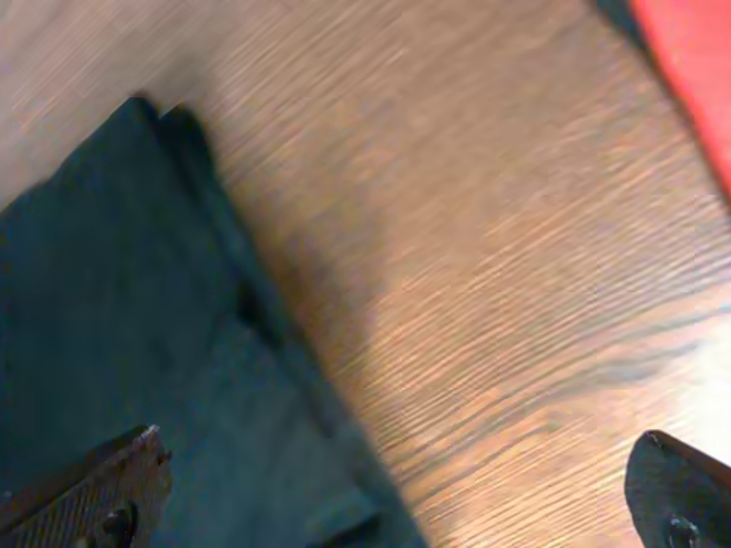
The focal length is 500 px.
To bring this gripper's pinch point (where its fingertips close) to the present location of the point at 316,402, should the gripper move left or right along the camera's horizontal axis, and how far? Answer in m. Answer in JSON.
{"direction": "left", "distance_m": 0.029}

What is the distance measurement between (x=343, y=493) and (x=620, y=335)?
0.14 m

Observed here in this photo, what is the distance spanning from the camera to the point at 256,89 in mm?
246

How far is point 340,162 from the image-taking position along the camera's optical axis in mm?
231

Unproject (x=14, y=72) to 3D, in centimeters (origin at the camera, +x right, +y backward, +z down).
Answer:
(-20.3, -29.8, -11.7)

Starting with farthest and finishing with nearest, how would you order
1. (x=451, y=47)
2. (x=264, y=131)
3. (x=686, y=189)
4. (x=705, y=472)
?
(x=264, y=131)
(x=451, y=47)
(x=686, y=189)
(x=705, y=472)

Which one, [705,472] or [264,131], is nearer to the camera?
[705,472]

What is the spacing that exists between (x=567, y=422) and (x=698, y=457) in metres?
0.13

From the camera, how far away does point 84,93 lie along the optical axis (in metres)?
0.28

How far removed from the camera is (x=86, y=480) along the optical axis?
73 mm

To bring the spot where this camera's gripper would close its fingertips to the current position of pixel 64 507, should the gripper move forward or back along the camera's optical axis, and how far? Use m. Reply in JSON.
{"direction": "back", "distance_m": 0.026}

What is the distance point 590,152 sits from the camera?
19.6 centimetres

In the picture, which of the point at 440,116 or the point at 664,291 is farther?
the point at 440,116

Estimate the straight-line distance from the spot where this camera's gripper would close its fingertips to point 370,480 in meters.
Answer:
0.14

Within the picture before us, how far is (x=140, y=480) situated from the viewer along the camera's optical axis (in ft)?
0.29

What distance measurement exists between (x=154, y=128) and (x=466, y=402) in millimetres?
202

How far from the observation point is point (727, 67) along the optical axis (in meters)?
0.17

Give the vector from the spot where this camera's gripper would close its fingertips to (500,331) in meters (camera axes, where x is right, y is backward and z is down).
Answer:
(0.051, -0.112, -0.010)

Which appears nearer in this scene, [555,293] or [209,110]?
[555,293]

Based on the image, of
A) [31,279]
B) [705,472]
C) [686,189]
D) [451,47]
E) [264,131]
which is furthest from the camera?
[31,279]

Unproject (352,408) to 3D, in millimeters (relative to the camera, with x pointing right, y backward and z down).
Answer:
(-5, -228, 62)

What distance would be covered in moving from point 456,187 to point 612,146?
6.5cm

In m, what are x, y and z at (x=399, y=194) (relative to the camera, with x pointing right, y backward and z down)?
(0.016, -0.222, -0.036)

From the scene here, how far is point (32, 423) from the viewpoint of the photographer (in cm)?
29.1

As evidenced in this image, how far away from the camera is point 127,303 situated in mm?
264

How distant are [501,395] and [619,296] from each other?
0.06 metres

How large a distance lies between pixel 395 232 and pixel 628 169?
0.327ft
